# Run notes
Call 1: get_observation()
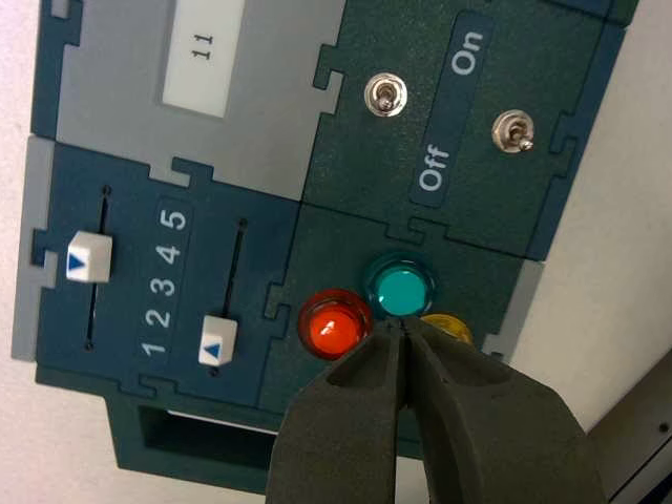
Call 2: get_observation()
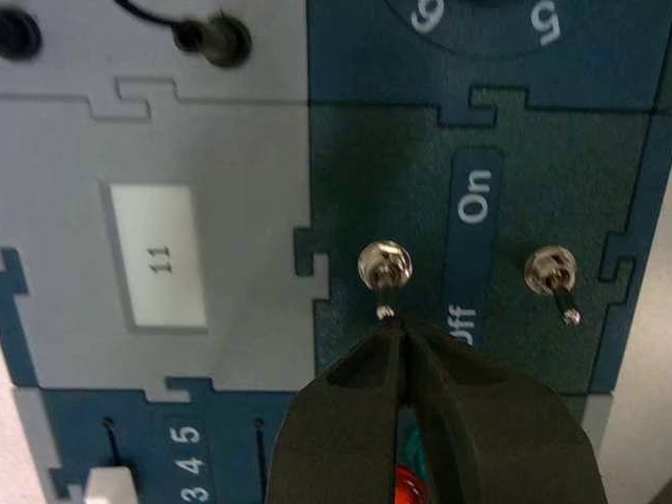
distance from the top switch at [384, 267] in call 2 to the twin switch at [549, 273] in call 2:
0.053m.
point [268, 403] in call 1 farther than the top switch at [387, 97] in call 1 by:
0.035m.
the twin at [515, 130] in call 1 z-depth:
0.182m.
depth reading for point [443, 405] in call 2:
0.088m.
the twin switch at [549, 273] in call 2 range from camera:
0.140m.
